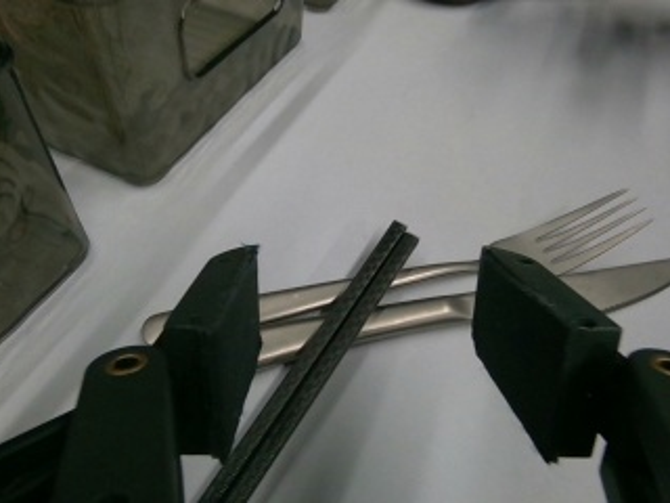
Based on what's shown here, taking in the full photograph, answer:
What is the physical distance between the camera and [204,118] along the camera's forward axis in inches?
8.11

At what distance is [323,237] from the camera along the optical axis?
0.19 metres

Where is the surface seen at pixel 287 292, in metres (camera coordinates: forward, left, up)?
(0.166, 0.017, -0.015)

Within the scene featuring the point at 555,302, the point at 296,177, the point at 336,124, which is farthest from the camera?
the point at 336,124

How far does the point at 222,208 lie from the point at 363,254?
0.06m

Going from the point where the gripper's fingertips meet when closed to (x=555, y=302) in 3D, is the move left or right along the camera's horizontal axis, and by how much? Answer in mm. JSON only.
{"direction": "right", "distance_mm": 28}

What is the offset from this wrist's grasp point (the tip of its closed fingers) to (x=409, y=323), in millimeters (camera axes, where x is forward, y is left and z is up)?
(49, -18, -18)

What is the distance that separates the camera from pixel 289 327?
15.6 centimetres

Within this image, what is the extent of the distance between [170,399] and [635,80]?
1.129 ft

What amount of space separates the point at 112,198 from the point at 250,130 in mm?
73

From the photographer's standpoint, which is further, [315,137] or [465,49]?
[465,49]

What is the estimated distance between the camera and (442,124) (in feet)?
0.80

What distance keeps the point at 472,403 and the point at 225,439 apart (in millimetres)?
100

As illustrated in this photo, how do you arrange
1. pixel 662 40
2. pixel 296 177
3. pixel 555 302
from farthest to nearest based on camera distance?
1. pixel 662 40
2. pixel 296 177
3. pixel 555 302

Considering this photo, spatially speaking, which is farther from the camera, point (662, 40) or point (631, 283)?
point (662, 40)

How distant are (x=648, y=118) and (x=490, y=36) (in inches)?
4.40

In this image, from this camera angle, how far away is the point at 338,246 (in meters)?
0.19

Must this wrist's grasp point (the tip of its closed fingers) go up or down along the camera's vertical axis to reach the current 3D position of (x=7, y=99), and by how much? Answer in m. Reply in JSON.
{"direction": "up", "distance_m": 0.047}

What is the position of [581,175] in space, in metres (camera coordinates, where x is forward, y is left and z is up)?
(0.231, -0.124, 0.039)

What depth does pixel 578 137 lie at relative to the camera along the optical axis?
25.0 centimetres

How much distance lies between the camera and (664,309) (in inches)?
7.22

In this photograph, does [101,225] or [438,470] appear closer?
[438,470]

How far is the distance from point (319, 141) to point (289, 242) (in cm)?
6.6

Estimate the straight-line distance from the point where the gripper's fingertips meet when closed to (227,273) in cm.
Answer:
3.9

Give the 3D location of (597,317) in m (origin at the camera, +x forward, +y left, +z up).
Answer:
(0.071, -0.041, -0.010)

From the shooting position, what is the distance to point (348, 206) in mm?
200

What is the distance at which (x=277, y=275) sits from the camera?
0.570ft
